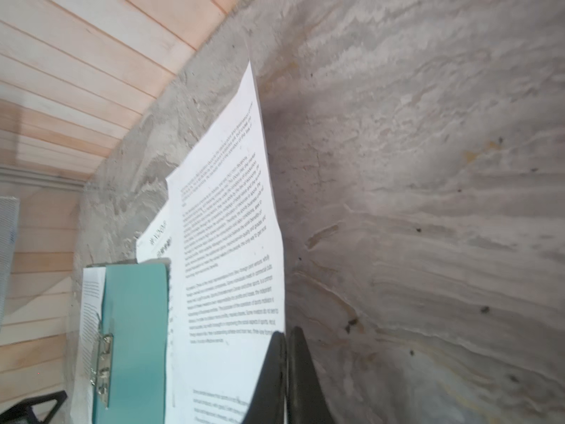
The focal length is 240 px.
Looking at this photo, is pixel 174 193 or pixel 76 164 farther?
pixel 76 164

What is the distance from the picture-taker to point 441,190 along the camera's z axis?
0.329ft

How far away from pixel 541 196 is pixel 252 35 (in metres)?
0.22

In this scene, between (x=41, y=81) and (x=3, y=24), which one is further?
(x=41, y=81)

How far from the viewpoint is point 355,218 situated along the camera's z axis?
0.12 meters

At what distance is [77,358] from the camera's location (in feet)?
1.79

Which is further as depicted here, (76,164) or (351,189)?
(76,164)

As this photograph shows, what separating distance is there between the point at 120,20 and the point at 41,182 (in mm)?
745

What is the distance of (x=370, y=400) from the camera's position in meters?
0.11

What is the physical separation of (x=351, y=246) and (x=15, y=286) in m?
1.02

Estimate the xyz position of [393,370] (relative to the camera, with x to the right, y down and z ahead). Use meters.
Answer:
(0.050, 0.066, 0.107)

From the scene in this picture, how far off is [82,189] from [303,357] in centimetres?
92.2

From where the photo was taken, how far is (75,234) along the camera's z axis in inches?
31.64

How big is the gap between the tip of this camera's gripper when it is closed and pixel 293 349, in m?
0.02

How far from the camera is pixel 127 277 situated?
0.35 metres

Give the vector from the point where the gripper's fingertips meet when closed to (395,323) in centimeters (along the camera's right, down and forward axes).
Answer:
(5.3, -0.2, 1.3)

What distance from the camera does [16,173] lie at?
0.70m

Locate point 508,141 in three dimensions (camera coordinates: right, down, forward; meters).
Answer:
(0.084, -0.024, 0.088)

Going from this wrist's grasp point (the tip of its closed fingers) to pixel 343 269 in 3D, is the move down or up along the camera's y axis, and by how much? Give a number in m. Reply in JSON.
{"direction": "up", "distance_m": 0.020}

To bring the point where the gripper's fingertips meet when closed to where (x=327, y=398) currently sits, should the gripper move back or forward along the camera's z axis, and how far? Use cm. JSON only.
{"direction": "forward", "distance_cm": 3.2}

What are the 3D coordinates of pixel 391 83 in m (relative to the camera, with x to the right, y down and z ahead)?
(0.055, -0.061, 0.119)

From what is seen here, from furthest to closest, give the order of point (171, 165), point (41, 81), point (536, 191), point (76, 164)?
point (76, 164) > point (41, 81) > point (171, 165) > point (536, 191)

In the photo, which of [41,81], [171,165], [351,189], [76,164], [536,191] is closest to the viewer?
[536,191]

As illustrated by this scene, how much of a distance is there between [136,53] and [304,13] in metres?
0.28

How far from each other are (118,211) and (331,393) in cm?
45.5

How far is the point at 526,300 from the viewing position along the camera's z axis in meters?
0.08

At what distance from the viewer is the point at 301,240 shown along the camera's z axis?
147mm
